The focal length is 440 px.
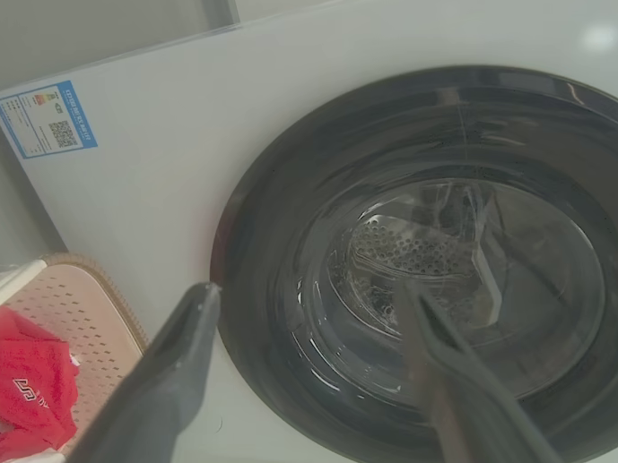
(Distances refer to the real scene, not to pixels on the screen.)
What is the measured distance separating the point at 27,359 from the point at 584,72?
59.5 centimetres

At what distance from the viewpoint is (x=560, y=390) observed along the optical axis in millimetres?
466

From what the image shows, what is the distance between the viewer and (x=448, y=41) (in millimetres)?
357

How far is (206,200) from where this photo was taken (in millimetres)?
482

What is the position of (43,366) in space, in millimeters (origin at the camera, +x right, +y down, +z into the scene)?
(-295, 151, 479)

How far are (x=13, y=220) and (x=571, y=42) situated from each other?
62.2 cm

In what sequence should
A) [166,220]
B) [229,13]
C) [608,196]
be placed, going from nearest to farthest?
[608,196], [166,220], [229,13]

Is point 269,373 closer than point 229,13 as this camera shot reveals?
Yes

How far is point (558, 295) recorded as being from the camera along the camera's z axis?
448 millimetres

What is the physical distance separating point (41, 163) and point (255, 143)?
275 mm

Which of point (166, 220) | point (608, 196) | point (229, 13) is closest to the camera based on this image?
point (608, 196)

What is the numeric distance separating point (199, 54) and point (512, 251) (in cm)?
36.2

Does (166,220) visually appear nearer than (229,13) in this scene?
Yes

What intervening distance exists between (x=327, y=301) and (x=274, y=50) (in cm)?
28.3

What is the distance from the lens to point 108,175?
1.647 ft

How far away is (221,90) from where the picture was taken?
42.3 centimetres

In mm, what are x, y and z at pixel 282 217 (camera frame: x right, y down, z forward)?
(-26, -14, 441)

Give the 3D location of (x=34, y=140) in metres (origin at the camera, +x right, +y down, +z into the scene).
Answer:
(-0.313, -0.104, 0.509)

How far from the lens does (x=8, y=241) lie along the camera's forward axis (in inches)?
21.30

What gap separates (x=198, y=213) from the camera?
0.492 m

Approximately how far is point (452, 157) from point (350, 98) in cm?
10.3

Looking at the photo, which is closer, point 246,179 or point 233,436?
point 246,179

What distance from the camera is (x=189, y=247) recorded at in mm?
518
